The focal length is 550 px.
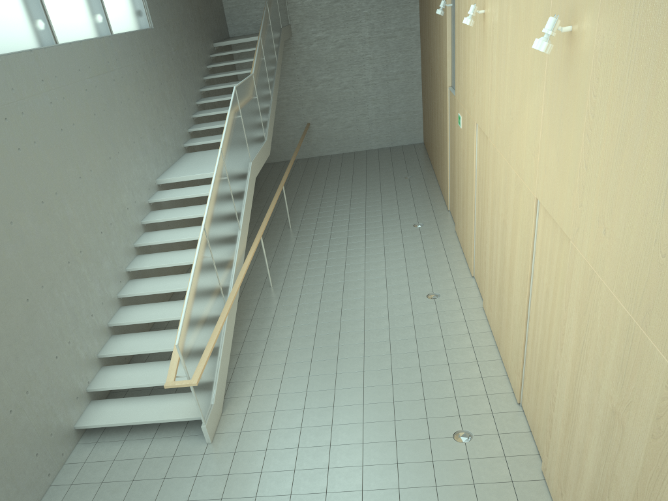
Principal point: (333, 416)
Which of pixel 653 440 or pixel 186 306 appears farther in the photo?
pixel 186 306

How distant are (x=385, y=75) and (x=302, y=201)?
4918 mm

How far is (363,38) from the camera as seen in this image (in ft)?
45.0

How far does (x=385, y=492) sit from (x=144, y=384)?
10.2 ft

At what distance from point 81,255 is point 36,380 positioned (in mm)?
1806

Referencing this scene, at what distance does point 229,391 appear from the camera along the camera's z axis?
6477 mm

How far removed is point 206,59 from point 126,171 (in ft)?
19.1

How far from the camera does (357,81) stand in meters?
14.3

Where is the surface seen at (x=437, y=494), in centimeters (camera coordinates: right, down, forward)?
(89, 67, 475)

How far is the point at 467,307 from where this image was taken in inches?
289

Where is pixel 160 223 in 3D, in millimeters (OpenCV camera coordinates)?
(-2736, -3048, 8753)

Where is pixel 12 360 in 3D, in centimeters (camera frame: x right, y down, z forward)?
(-298, -52, 514)

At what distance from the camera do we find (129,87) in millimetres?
8003

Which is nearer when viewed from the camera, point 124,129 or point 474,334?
point 474,334

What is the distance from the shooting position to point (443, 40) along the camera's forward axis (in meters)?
9.27

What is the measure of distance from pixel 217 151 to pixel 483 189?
5.29 metres

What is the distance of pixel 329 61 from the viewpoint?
1405cm

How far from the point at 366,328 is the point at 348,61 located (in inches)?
408

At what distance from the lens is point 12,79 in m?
5.43

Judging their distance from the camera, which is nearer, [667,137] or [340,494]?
[667,137]

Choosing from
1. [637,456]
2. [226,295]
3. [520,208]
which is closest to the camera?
[637,456]

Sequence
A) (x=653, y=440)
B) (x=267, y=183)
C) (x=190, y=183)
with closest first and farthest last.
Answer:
(x=653, y=440) → (x=190, y=183) → (x=267, y=183)

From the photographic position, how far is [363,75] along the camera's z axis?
14.2 m
